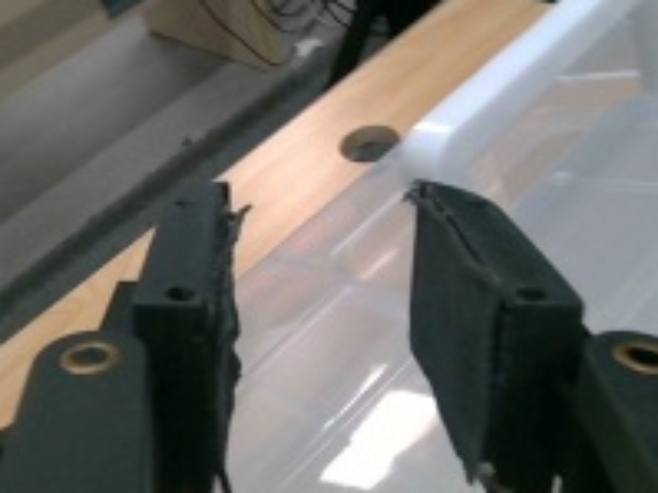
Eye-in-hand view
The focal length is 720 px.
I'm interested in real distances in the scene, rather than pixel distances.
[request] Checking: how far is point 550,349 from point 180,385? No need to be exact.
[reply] 4 cm.
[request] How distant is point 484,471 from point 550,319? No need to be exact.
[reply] 2 cm.
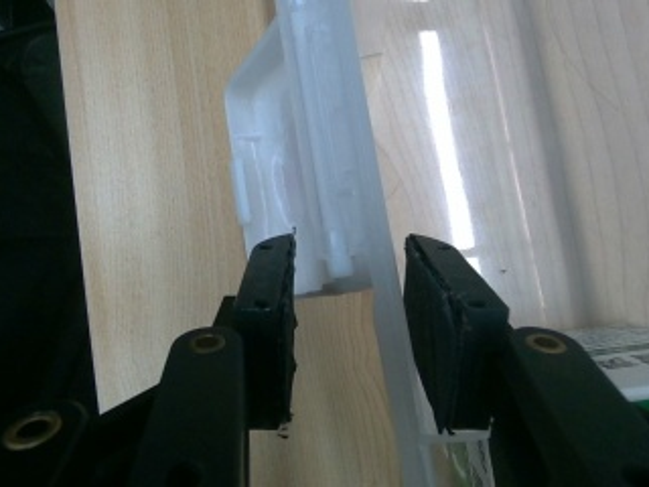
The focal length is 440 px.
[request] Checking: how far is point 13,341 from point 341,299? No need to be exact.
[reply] 18 cm.
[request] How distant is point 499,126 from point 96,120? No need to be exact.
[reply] 17 cm.
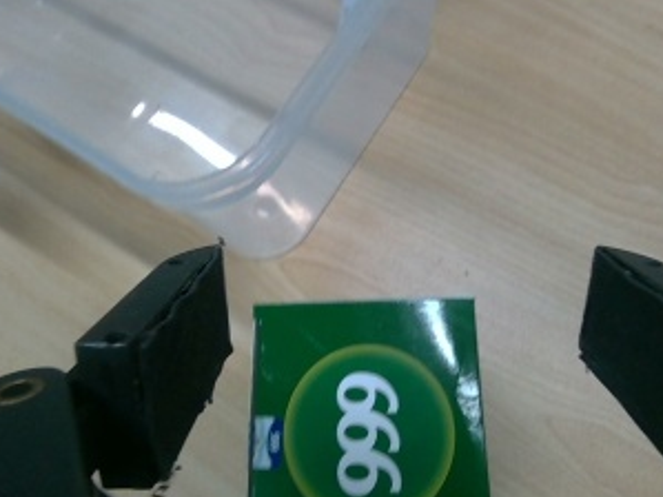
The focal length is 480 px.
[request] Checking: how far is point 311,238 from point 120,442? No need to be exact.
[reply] 19 cm.
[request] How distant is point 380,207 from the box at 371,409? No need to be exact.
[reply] 13 cm.
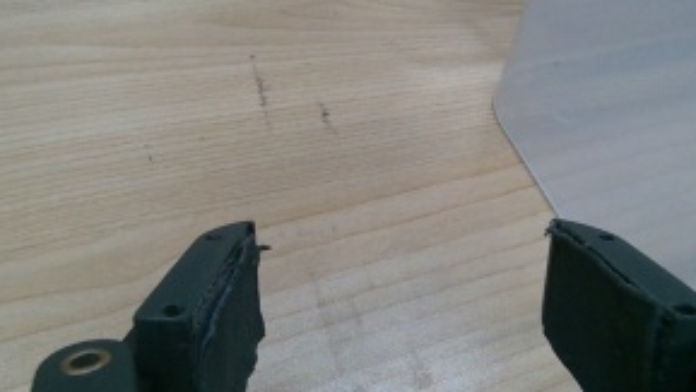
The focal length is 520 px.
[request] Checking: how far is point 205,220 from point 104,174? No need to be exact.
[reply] 6 cm.
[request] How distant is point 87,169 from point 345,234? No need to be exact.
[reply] 12 cm.
